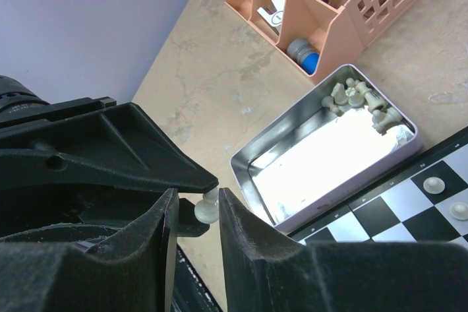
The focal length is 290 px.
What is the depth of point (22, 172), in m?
0.14
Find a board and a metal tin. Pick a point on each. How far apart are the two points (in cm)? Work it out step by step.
Board: at (392, 214), depth ≈ 28.6 cm
Metal tin: at (318, 154), depth ≈ 36.4 cm
Gap in the image plane ≈ 7.6 cm
Depth gap = 36.4 - 28.6 = 7.8 cm
Distance = √(gap in the image plane² + depth gap²) = √(7.6² + 7.8²) = 10.9 cm
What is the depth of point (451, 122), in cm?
28.4
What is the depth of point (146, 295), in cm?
6.2
